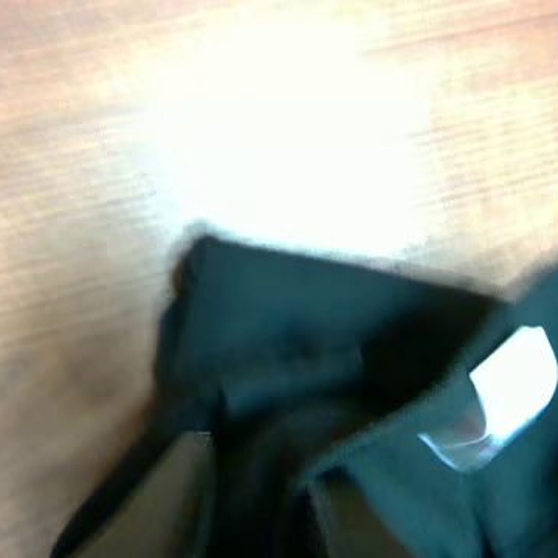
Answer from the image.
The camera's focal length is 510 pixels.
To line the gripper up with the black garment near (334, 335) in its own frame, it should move 3.0 cm right and 3.3 cm down.
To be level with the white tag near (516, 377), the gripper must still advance 6.7 cm.
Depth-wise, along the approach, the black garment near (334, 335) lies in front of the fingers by 9.5 cm.
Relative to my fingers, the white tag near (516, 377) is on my right.
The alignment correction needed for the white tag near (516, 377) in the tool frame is 8.8 cm right and 3.1 cm down.
